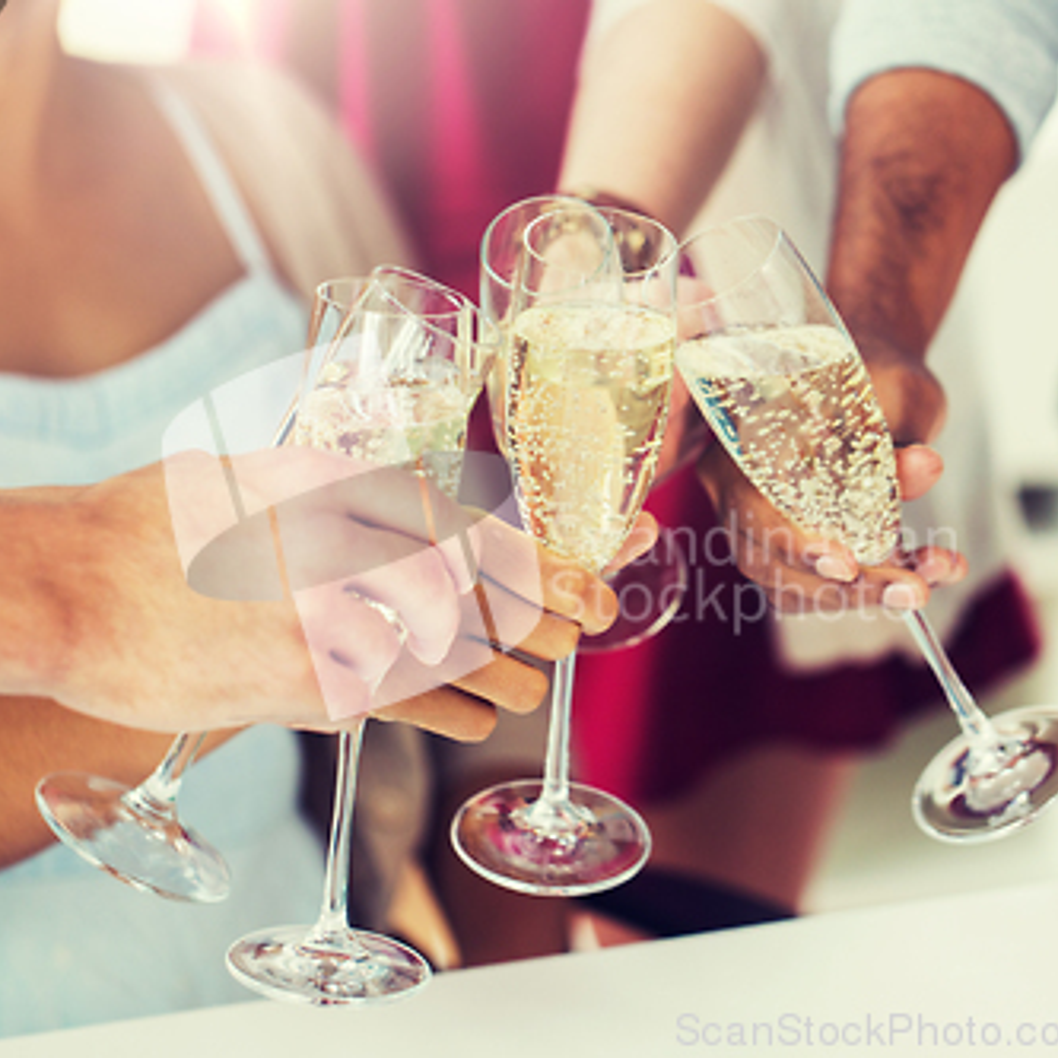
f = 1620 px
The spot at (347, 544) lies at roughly 44.6 centimetres from the camera.
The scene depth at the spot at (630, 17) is 68.9 centimetres.
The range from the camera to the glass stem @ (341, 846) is 50.8 centimetres.
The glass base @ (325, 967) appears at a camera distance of 49.9 centimetres.
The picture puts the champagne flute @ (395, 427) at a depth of 46.3 centimetres.
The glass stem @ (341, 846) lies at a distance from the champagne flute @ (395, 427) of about 13.8 centimetres.
